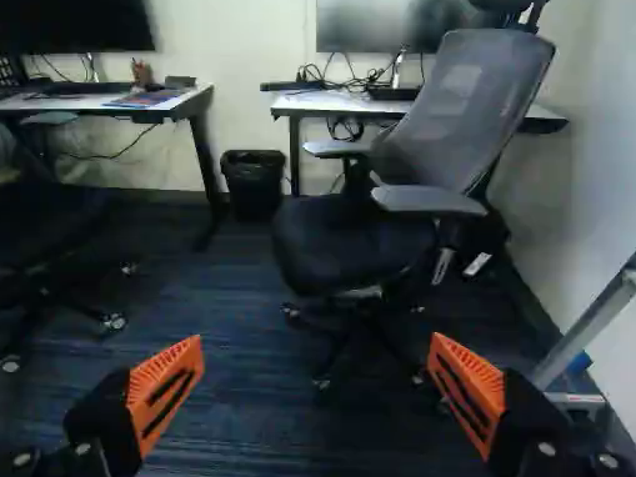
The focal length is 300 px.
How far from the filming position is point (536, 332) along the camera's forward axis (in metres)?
1.283

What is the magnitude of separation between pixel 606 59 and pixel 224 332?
177.4 centimetres

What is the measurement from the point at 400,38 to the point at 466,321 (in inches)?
53.46

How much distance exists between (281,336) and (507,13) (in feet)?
3.957

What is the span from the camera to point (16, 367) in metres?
1.045

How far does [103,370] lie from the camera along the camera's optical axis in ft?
3.489

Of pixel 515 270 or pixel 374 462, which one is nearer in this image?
pixel 374 462

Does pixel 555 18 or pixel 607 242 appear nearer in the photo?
pixel 607 242

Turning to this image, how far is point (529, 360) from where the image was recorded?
1.185 m

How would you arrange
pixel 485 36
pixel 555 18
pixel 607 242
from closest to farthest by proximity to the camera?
pixel 485 36, pixel 607 242, pixel 555 18

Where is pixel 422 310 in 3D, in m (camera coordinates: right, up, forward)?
(0.491, -0.342, 1.388)

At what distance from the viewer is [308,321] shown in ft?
4.233

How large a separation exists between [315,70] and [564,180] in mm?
1288

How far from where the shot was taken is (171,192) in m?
2.175

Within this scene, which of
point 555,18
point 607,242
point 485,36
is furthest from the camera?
point 555,18

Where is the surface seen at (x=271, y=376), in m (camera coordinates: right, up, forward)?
(-0.176, -0.521, 1.066)

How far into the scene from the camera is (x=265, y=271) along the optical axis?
1575 millimetres

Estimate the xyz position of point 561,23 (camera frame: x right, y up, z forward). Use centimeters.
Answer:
(104.5, 92.0, 140.1)

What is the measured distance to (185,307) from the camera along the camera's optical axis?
1.345m

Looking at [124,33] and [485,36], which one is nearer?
[485,36]

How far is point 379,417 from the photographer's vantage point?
95.2 cm

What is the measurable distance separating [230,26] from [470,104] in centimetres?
138.0

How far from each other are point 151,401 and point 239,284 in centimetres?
141.7
